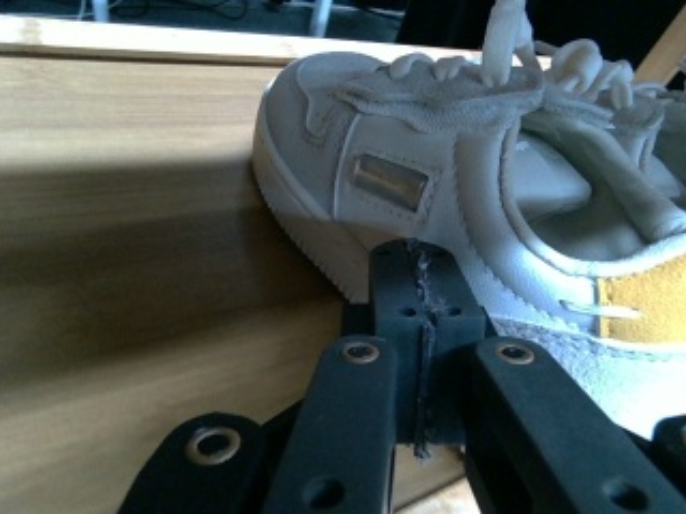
What is the distance between the camera and the surface at (209, 307)? Measure in centimetres. Tell me briefly.
=> 12.9 cm.
Depth reading at the pale grey shoe at pixel (472, 202)? Measure in centimetres. Tell me briefly. It may not be in the frame, in which case answer 'N/A'.
=> Depth: 10.1 cm.
The surface at (494, 416) is how far from the camera? Measure in centimetres. Tell me briefly.
=> Roughly 6.5 cm from the viewpoint.
